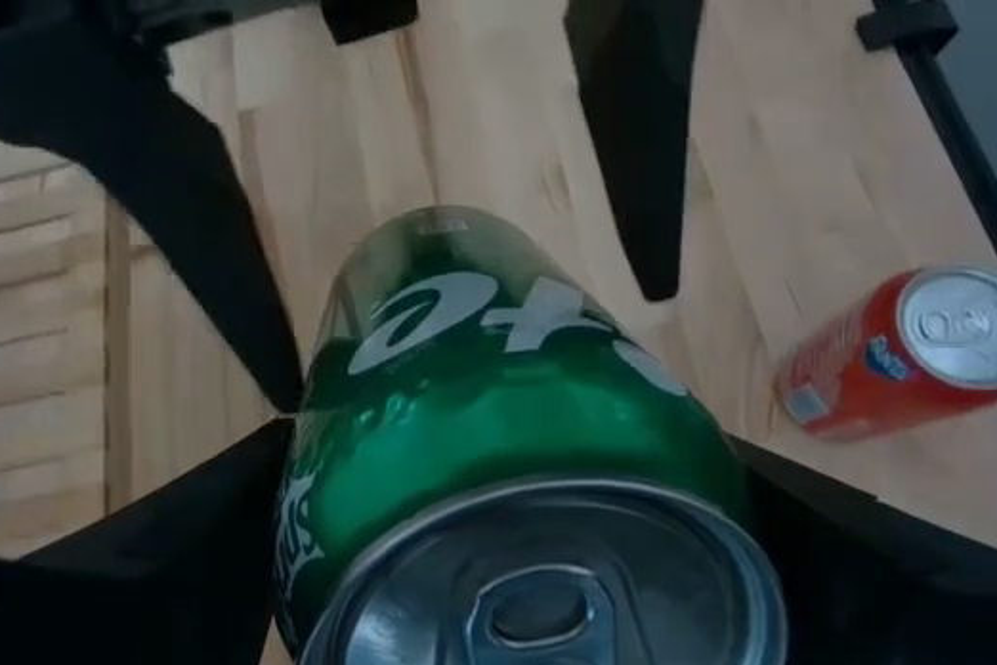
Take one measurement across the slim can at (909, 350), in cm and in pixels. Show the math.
True span ≈ 6.4 cm
Edges: (891, 280), (928, 420)
Span in pixels = √((928 − 891)² + (420 − 280)²) = 145 px
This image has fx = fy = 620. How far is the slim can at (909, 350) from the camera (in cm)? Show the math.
Depth = focal length × true span ÷ span in pixels = 620 × 6.4 ÷ 145 = 27.4 cm
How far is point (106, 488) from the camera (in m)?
0.23
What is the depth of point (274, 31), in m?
0.51
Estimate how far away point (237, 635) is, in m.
0.08
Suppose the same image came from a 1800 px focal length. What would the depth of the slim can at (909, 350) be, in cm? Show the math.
Depth = focal length × true span ÷ span in pixels = 1800 × 6.4 ÷ 145 = 79.4 cm
